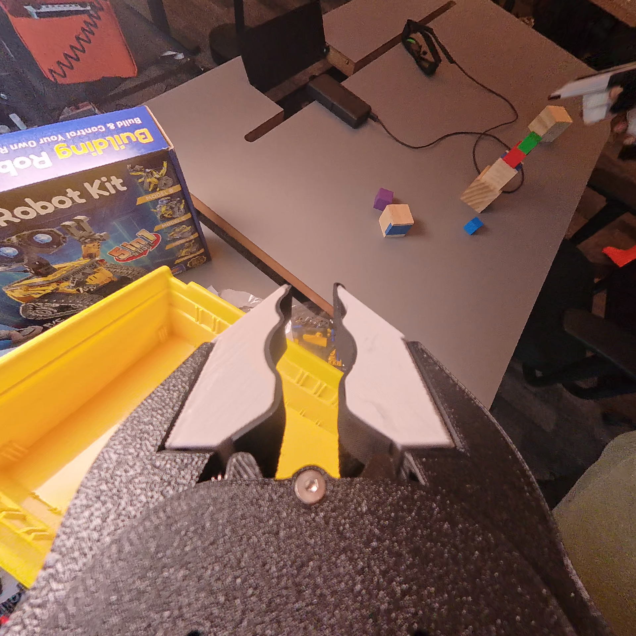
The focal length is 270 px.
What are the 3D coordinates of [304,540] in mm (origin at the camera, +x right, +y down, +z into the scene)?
(-2, 38, 45)

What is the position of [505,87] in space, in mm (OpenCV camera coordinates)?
(501, -614, 711)

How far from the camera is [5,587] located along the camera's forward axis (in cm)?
29.2

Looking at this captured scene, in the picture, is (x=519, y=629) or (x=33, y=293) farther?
(x=33, y=293)

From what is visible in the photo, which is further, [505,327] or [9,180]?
[505,327]

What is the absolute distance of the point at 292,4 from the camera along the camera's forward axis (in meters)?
2.00

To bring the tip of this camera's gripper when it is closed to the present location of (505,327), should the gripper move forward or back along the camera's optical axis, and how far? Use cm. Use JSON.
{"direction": "forward", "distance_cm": 30.2}

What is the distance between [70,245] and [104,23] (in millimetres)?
1701

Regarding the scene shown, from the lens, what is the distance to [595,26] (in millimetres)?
1507

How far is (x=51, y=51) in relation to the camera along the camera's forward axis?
1.17 meters

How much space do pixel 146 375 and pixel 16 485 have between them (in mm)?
125

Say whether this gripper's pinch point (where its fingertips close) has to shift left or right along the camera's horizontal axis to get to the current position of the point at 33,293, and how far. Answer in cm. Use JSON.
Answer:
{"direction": "left", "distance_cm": 32.4}

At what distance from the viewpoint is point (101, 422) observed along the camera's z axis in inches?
10.62

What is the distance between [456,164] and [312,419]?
0.59 metres

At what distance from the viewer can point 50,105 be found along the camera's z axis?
1.23 metres

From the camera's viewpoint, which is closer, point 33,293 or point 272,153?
point 33,293

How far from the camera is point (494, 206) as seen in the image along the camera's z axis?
21.68 inches

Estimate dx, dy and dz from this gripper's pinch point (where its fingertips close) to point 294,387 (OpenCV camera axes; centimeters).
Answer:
(-2.7, 9.6, 16.3)

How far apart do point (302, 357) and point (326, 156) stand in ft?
1.35

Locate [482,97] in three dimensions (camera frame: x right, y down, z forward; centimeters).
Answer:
(41.6, -55.7, 67.4)

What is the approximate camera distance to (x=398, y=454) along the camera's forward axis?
0.207 ft

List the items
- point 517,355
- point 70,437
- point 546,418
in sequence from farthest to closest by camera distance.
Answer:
1. point 546,418
2. point 517,355
3. point 70,437

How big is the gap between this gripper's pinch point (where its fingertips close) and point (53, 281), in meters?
0.34

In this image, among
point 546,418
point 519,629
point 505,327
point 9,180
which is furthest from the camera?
point 546,418

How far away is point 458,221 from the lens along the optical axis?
20.33 inches

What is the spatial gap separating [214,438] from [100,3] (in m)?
2.00

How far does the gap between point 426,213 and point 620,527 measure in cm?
47.6
